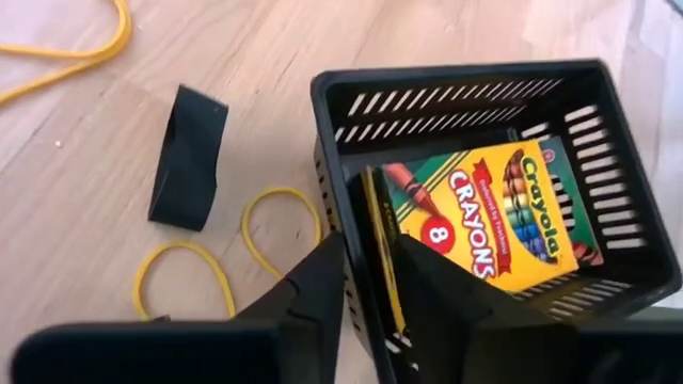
Prompt: For the crayon box at (x=475, y=206) to end up horizontally centred in the image, which way sideways does it need to move?
Response: left

Prompt: In image coordinates, must the small black perforated basket at (x=397, y=115) move up or down to reach the crayon box at (x=475, y=206)?
Response: down

Prompt: Which way should the gripper move sideways to get away from the small black perforated basket at (x=397, y=115), left or right?
Response: left

Prompt: Moving forward 3 inches, would the gripper's fingertips go farther than the small black perforated basket at (x=397, y=115)? True or false?
Response: true

